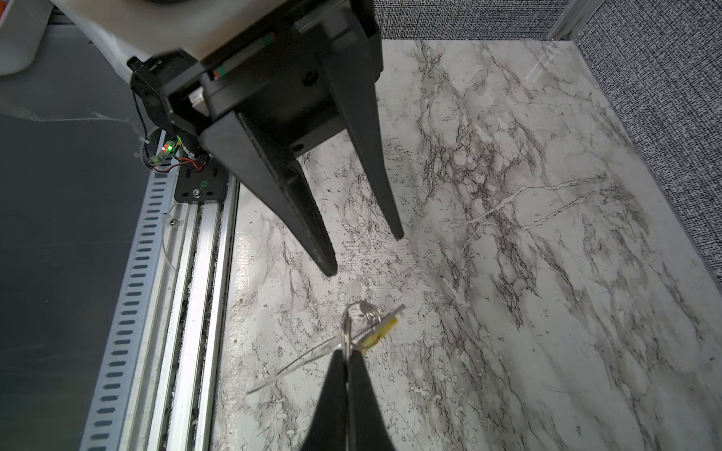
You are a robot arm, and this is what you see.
what is distance of point <631, 429> to the camera
Measure in inches. Number only.

12.9

Q: distance between point <302, 238> and point <274, 281> in inches? Number only.

10.2

So how far away from us is point <344, 414> in this picture in inches? Number only.

2.7

Point <274, 281> or point <634, 29>, which one's closer?

point <274, 281>

